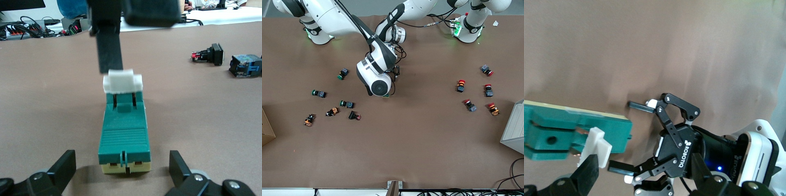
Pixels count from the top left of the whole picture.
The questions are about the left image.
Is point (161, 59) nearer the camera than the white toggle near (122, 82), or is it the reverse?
The white toggle near (122, 82).
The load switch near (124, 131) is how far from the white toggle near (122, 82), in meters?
0.054 meters.
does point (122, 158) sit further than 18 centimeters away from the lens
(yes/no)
No.
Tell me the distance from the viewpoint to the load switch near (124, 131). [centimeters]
14.7 centimeters.
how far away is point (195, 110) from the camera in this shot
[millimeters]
213 millimeters.
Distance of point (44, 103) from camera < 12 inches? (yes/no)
Yes.
